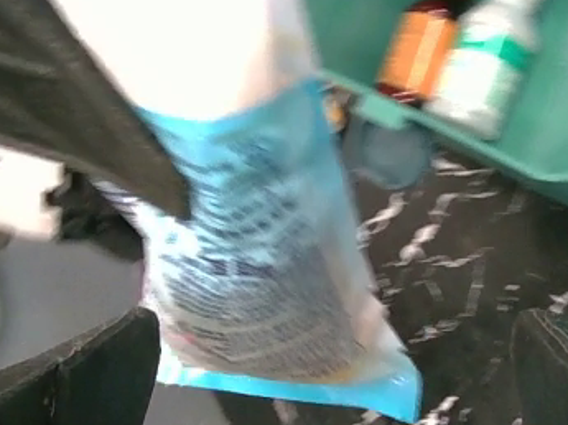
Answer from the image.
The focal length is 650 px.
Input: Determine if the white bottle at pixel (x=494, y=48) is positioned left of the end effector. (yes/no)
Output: no
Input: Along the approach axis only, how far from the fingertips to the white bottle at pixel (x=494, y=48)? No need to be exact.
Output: approximately 0.23 m
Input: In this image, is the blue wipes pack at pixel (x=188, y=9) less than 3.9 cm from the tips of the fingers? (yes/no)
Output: no
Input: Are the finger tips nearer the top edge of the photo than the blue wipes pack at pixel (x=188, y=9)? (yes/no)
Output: no
